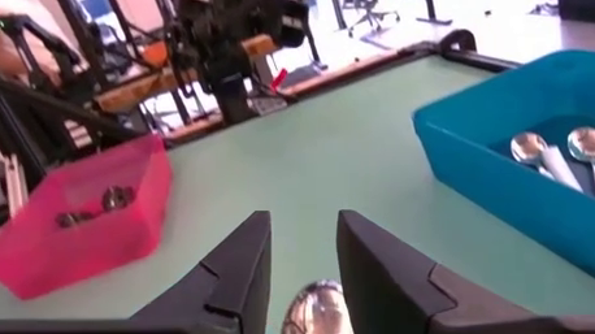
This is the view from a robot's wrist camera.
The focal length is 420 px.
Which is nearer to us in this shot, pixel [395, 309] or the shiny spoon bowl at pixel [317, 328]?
pixel [395, 309]
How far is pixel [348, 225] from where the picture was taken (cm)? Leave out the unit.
9.7
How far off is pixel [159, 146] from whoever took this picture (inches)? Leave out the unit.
24.2
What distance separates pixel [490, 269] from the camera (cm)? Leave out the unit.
30.3
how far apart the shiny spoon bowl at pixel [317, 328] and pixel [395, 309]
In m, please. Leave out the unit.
0.148
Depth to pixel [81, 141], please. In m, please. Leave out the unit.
0.711
